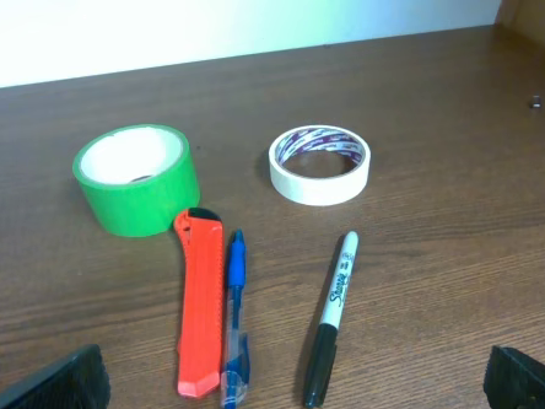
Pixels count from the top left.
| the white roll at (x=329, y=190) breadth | 85mm. |
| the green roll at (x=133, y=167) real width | 82mm. |
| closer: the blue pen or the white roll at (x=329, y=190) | The blue pen. |
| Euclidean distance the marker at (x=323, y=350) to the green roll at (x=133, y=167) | 245mm. |
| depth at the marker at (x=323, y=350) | 237mm. |
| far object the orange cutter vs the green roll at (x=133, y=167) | The green roll. |
